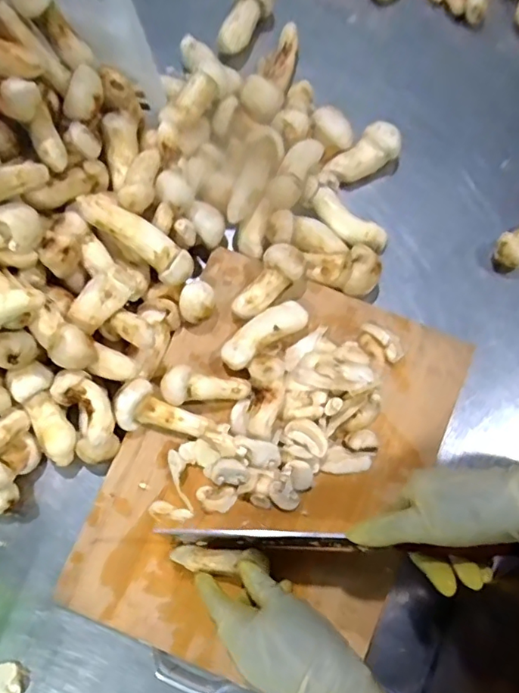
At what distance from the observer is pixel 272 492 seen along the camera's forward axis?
18.41 inches

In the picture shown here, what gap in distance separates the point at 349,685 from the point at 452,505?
139mm

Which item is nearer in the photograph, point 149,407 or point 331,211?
point 149,407

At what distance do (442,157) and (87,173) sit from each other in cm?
38.0

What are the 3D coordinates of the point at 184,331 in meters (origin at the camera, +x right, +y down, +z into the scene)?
(-0.074, -0.006, 0.537)

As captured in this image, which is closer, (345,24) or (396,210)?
(396,210)

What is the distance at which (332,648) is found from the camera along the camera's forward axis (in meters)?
0.341

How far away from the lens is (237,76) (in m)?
0.634

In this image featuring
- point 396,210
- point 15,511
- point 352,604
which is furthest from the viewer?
point 396,210

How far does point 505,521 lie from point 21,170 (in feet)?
1.523

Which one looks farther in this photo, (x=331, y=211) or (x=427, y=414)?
(x=331, y=211)

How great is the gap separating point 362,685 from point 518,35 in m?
0.736

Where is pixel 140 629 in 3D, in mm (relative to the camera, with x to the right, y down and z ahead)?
(-106, 253, 434)

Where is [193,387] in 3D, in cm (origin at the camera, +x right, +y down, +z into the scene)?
(-6.0, 4.4, 48.7)

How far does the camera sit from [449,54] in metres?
0.717

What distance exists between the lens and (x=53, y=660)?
1.442 ft

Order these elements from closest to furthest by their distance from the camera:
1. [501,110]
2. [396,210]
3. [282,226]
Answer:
[282,226]
[396,210]
[501,110]

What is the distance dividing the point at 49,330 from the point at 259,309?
0.191 meters

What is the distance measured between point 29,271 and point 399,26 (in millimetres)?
528

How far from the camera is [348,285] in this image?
0.552 m

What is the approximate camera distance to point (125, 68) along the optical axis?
22.41 inches

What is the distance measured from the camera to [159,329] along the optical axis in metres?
0.522

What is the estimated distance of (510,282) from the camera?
0.582 m
